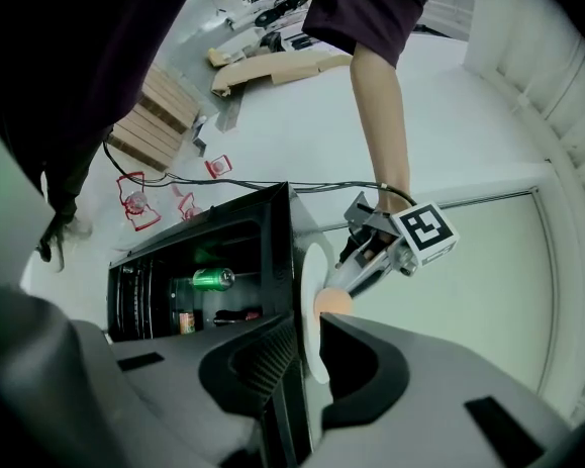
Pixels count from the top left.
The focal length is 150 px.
### Say the depth of the spot at pixel [356, 167]. Measure in millimeters.
In this image, the depth of the spot at pixel [356, 167] is roughly 668 millimetres.

### Distance of the shelf at [273, 243] from the lens, in millimeters?
The distance between the lens and the shelf at [273, 243] is 143 millimetres.

### Could you estimate how far the spot at pixel [233, 97] is from the camera, in millimeters?
The estimated depth of the spot at pixel [233, 97] from the camera is 1181 millimetres.

### Report the depth value at the green can at [213, 277]. Measure in millimeters.
The green can at [213, 277] lies at roughly 354 millimetres from the camera.

### Roughly how much farther back than the spot at pixel [412, 317] is the spot at pixel [174, 142], in millimeters?
Behind the spot at pixel [412, 317], at a greater camera distance, sits the spot at pixel [174, 142], by 242 millimetres.

